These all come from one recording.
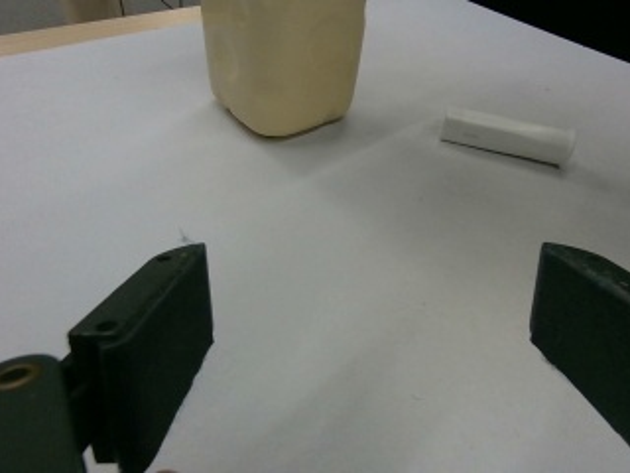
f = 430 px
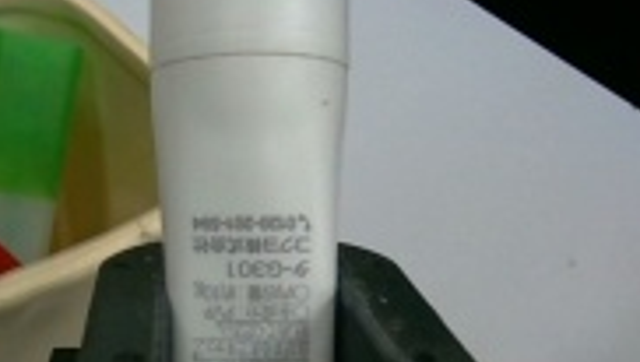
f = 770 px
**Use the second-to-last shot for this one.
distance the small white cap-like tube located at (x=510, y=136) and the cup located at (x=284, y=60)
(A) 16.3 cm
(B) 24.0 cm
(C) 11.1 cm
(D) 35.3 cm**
(A) 16.3 cm

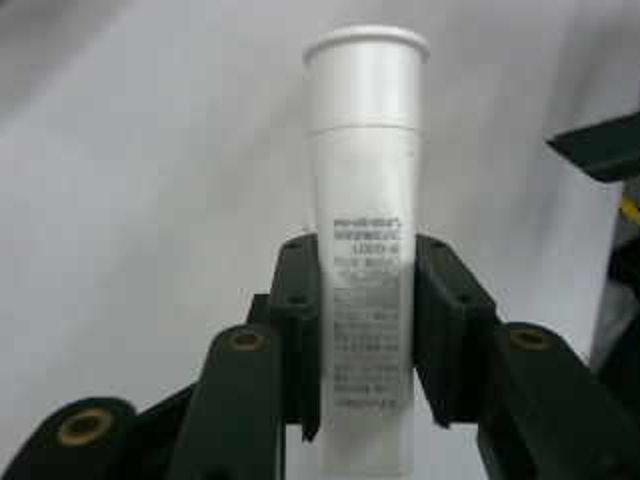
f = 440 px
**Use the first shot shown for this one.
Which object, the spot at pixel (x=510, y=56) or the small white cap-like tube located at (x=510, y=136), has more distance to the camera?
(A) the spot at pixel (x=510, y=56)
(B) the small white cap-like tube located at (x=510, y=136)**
(A) the spot at pixel (x=510, y=56)

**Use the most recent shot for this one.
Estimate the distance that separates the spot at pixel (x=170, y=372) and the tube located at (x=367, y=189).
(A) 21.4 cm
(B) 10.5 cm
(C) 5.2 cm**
(B) 10.5 cm

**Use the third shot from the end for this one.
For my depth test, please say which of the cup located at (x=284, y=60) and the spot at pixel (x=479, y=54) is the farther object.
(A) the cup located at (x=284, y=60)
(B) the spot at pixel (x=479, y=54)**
(B) the spot at pixel (x=479, y=54)

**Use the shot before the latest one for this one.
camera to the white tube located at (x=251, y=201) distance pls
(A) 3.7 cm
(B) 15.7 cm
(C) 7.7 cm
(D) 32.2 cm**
(C) 7.7 cm

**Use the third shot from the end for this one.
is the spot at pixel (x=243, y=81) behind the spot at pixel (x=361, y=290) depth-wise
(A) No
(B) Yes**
(B) Yes

